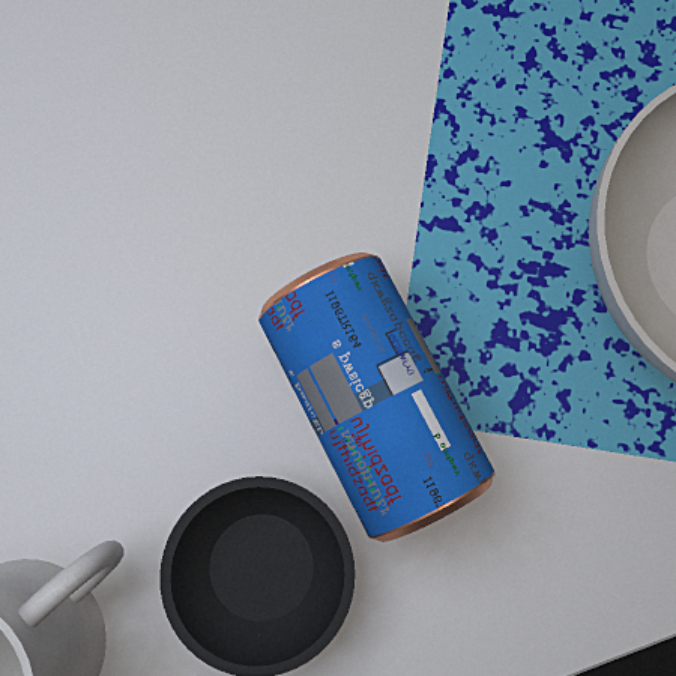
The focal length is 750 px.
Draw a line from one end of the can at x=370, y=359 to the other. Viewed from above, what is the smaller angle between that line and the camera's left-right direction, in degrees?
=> 63°
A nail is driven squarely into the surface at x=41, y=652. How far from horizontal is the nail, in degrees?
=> 0°
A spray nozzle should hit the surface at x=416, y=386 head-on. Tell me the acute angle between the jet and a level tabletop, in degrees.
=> 63°
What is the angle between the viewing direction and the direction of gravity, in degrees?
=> 10°
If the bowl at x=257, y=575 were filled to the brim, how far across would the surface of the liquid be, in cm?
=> 7.9 centimetres
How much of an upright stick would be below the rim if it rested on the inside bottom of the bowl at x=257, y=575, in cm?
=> 2.7 centimetres
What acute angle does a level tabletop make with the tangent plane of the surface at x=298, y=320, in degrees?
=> 34°
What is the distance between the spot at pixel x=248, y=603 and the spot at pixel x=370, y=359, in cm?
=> 13.8 centimetres
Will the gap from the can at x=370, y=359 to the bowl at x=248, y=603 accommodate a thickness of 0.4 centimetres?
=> Yes
